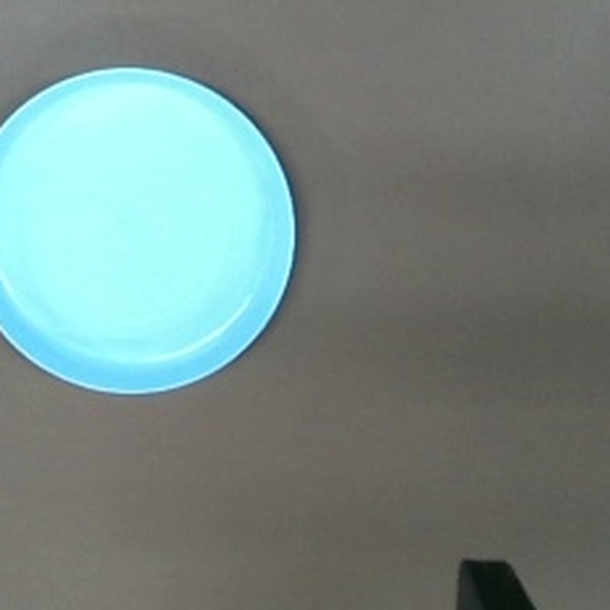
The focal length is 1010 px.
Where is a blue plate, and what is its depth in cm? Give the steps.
Location: (129, 212)
Opposite edges: (129, 69), (129, 392)
Span in the image = 392 - 69 = 323 px
Physical span ≈ 18.6 cm
Distance = focal length · physical span / span in the image = 1010 · 18.6 / 323 = 58.2 cm
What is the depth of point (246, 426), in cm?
60.9
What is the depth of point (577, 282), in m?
0.594
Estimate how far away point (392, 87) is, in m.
0.575
